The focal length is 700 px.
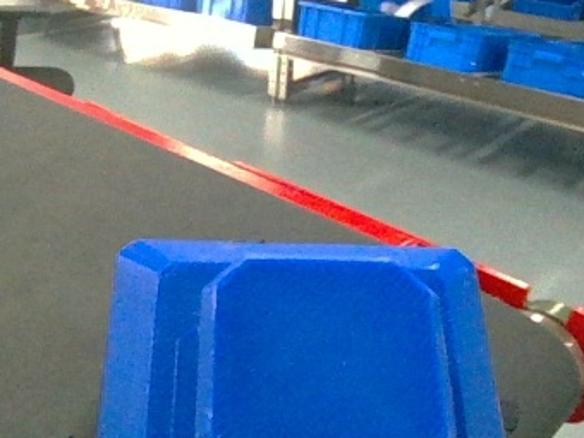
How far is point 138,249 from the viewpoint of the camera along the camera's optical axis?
8.1 centimetres

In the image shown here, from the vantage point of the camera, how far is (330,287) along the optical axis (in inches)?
2.91

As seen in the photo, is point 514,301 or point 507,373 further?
point 514,301

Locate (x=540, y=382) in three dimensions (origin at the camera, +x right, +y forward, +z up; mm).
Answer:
(164, 474, -110)

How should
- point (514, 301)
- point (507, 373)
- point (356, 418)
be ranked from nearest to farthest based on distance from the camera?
1. point (356, 418)
2. point (507, 373)
3. point (514, 301)

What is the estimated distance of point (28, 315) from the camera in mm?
457

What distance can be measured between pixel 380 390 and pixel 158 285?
2.6cm

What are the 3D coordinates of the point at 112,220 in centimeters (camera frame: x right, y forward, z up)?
(-15.8, 60.1, -0.1)

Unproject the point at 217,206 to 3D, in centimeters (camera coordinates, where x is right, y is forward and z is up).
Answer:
(-7.0, 63.8, 1.1)

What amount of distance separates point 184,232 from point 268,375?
1.723 ft

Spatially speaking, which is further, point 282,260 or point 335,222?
point 335,222

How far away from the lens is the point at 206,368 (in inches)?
2.64

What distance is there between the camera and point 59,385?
0.395 metres

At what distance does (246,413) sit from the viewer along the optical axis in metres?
0.064

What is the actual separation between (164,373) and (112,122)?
0.787 metres

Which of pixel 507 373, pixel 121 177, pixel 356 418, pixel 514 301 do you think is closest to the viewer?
pixel 356 418

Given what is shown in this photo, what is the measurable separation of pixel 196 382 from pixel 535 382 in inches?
17.46

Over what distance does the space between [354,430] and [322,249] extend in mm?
23

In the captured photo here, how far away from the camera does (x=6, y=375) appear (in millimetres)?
398

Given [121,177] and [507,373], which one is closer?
[507,373]

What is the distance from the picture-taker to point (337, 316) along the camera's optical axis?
7.2 centimetres

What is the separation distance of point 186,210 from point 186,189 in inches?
1.74

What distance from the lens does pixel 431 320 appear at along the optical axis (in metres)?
0.075
